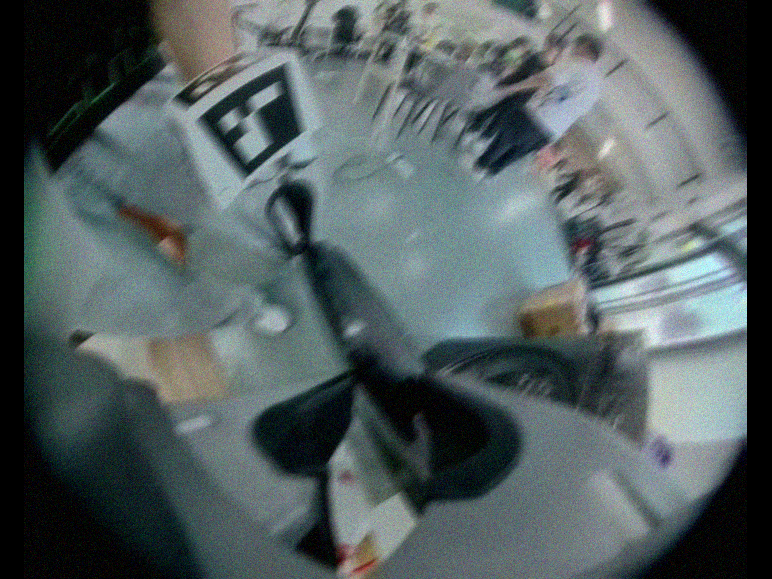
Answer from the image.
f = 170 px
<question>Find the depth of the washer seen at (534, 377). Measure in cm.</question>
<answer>35.5 cm.</answer>
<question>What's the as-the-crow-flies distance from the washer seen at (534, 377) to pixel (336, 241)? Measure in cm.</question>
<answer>97.2 cm.</answer>
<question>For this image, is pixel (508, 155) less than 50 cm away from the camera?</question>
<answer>Nope.</answer>
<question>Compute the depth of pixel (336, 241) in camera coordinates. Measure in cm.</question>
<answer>84.7 cm.</answer>
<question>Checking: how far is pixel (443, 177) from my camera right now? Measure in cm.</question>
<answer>121.7 cm.</answer>
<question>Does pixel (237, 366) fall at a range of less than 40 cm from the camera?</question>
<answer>Nope.</answer>
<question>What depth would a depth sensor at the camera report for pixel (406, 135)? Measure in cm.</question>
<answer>123.8 cm.</answer>
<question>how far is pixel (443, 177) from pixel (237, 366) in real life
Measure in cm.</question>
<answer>184.4 cm.</answer>
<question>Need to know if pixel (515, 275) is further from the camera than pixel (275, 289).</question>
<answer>Yep.</answer>
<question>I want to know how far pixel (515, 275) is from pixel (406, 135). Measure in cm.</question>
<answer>156.7 cm.</answer>
